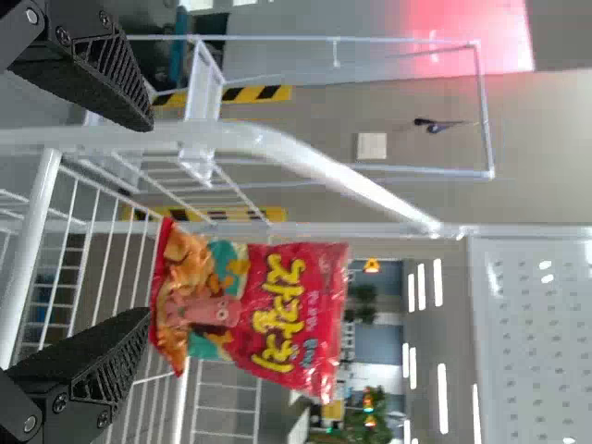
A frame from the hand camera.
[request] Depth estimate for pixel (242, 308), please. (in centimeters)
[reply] Its depth is about 36.7 cm.
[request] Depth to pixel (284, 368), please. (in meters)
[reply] 0.372 m or so.
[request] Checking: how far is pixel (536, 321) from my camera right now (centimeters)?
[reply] 39.6 cm.
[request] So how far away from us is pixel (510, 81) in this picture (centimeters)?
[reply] It's about 154.8 cm away.
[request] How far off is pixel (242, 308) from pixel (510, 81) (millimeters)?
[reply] My estimate is 1676 mm.
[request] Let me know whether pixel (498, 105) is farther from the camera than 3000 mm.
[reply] No.
